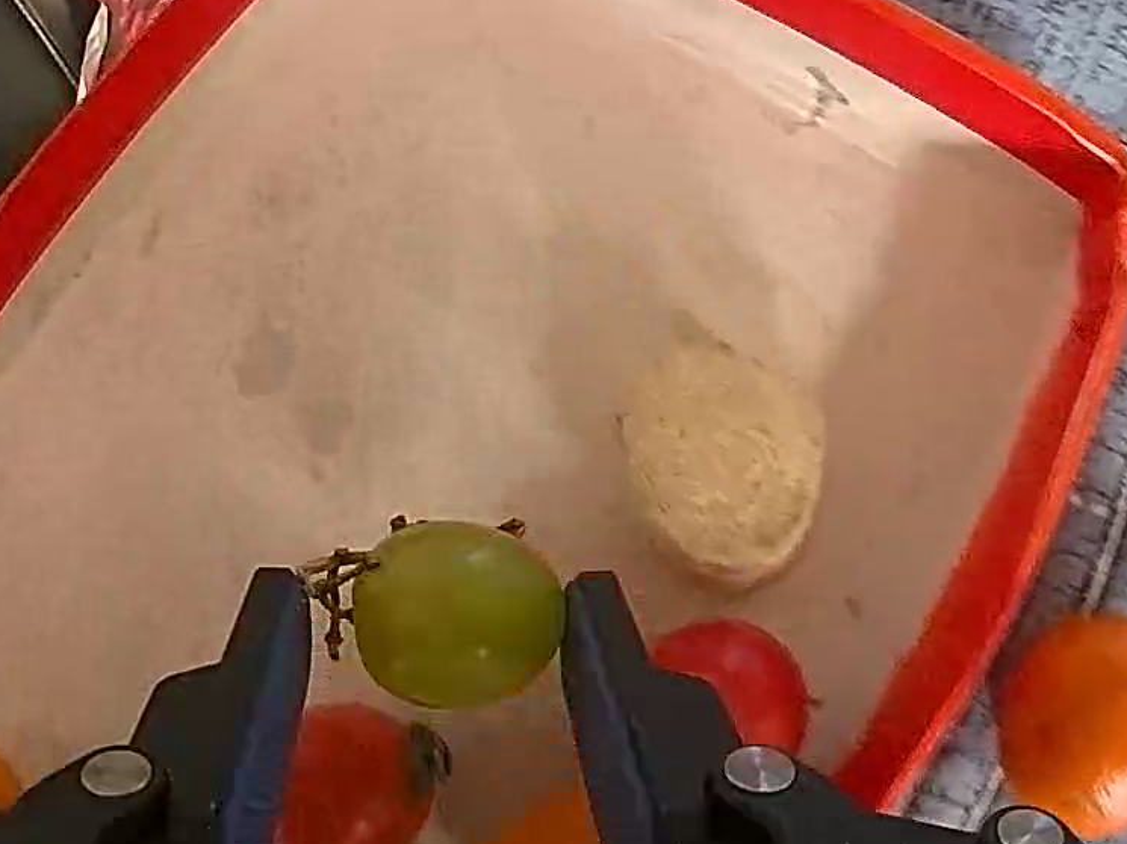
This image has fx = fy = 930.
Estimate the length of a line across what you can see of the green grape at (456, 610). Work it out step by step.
Physical size ~ 2.5 cm
Endpoints: (456, 521), (456, 711)
Size in pixels = 711 - 521 = 190 px
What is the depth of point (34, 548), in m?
0.190
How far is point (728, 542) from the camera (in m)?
0.134
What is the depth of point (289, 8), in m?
0.218
